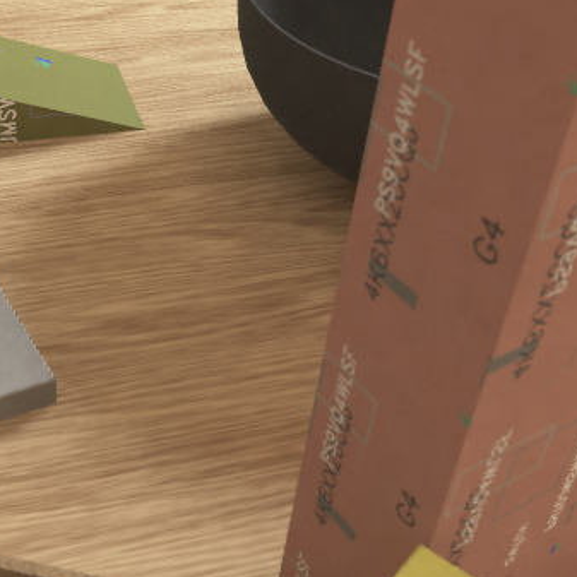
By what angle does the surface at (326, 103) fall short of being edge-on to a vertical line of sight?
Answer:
about 7 degrees
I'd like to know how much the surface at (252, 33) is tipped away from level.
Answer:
about 85 degrees
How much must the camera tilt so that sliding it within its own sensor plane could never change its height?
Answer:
about 50 degrees
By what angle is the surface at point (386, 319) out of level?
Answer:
about 90 degrees
